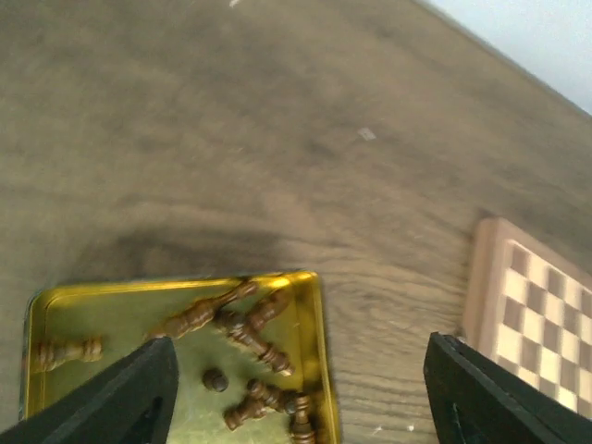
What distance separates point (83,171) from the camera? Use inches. 10.0 in.
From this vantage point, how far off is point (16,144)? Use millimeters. 241 mm.
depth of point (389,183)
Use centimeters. 37.3 cm.
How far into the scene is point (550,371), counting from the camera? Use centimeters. 36.8 cm.
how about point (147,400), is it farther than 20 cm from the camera No.
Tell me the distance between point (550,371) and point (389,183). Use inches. 10.0 in.
